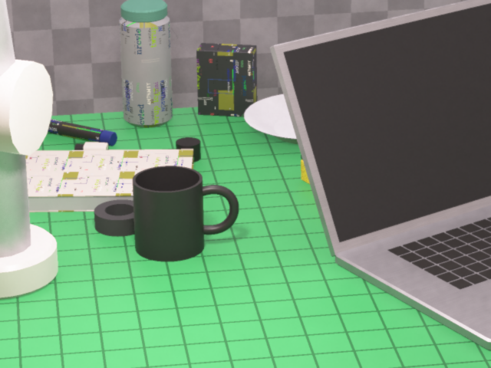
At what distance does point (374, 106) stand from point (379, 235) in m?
0.14

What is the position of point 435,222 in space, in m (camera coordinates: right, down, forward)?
(0.199, 0.041, 1.897)

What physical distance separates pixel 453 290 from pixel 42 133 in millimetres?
426

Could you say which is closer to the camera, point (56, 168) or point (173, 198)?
point (173, 198)

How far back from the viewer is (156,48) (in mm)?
2159

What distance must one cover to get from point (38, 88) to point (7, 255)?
0.17 metres

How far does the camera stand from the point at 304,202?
1982 mm

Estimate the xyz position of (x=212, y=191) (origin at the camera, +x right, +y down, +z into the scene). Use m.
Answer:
(-0.033, 0.007, 1.851)

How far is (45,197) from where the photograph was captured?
1.96m

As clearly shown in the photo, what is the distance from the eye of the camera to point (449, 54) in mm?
1943

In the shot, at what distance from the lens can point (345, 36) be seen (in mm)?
1881

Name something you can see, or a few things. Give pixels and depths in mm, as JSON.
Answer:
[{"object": "box", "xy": [226, 79], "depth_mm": 2214}, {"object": "book", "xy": [90, 175], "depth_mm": 2012}]

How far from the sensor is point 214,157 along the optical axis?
2.11 metres

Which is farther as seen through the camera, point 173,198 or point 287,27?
point 287,27

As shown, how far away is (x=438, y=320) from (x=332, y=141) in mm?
241

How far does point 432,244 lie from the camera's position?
184.6 centimetres

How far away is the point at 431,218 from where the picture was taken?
74.65 inches

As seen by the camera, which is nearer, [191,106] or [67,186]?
[67,186]
